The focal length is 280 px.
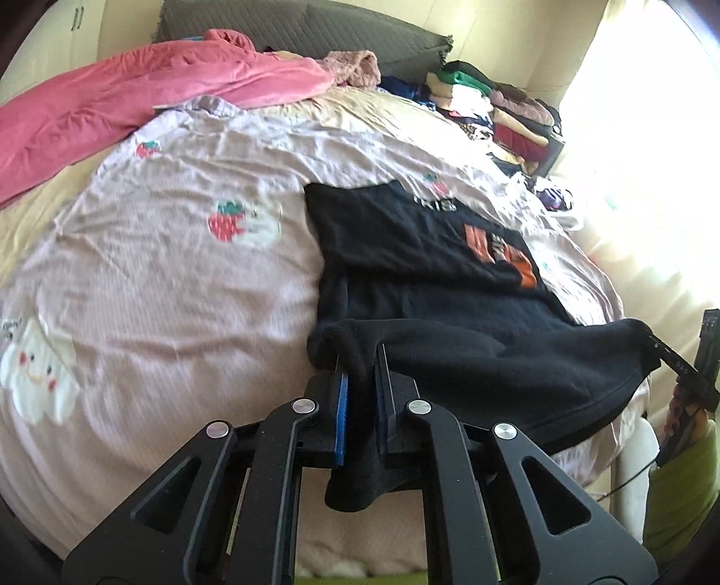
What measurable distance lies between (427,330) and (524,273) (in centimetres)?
29.2

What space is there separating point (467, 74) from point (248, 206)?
1849 millimetres

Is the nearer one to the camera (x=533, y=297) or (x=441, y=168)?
(x=533, y=297)

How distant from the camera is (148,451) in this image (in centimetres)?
11.9

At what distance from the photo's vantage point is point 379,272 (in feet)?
0.93

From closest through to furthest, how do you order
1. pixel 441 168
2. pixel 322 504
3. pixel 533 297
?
1. pixel 322 504
2. pixel 533 297
3. pixel 441 168

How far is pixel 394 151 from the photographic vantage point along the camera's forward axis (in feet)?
1.76

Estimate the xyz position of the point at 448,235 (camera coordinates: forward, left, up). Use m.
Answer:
(0.378, -0.127, 0.074)

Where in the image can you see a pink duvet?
(135, 95)

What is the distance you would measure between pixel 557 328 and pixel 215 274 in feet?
1.44

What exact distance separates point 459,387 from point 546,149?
7.003 ft

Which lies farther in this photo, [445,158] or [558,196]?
[558,196]

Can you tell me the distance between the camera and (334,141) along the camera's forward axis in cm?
46.8

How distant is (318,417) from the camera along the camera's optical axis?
7.3cm

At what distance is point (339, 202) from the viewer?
1.091ft

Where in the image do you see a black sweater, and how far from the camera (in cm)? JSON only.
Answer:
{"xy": [450, 315], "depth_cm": 28.1}

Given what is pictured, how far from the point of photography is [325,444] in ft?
0.21

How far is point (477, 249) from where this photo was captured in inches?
15.38

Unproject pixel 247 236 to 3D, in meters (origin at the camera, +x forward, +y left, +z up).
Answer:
(0.281, 0.121, 0.054)
